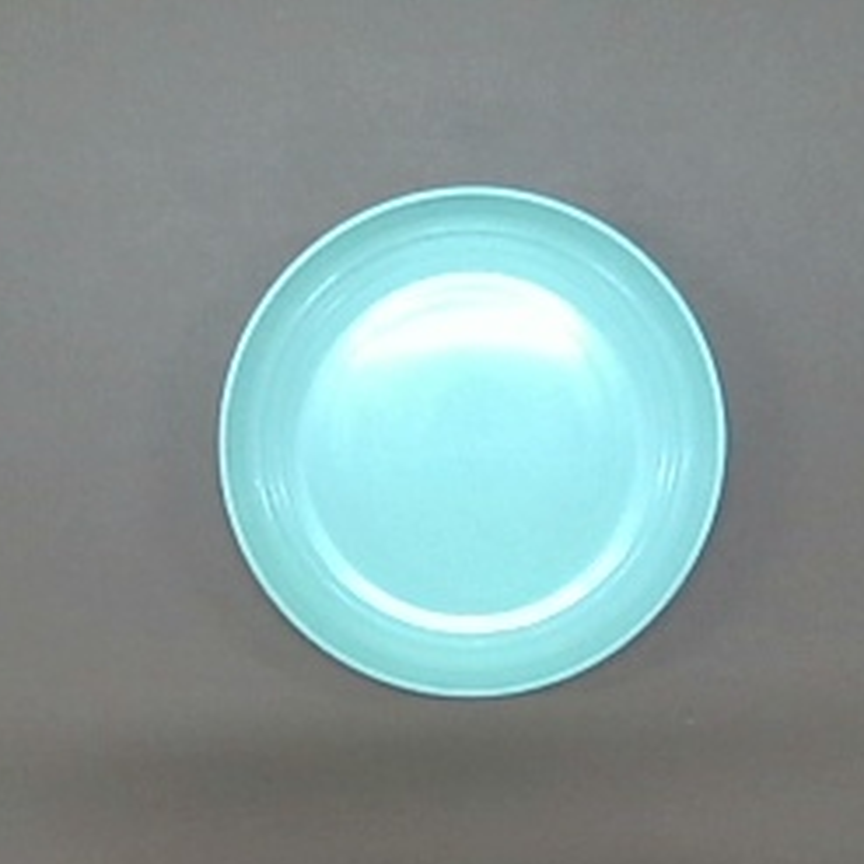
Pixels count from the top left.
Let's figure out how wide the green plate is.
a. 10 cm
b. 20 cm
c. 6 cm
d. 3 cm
b
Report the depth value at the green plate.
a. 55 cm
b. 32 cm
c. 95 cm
a
